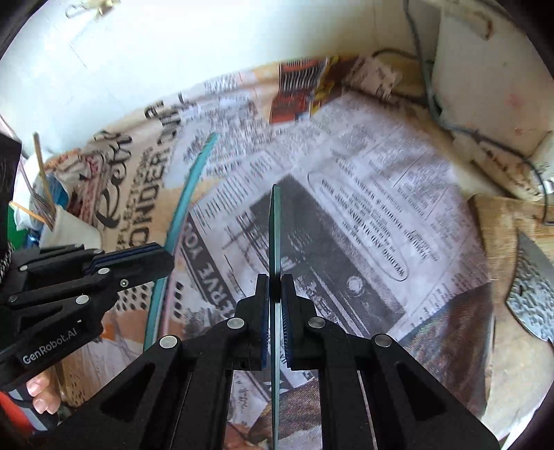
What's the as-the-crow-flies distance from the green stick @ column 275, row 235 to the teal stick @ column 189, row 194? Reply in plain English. About 15.5 cm, straight-line.
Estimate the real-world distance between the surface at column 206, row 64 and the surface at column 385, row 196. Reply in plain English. It's about 30.3 cm.
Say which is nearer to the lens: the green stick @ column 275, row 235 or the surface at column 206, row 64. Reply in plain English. The green stick @ column 275, row 235 is nearer the lens.
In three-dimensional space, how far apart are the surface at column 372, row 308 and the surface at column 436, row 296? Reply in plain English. Just about 6.2 cm.
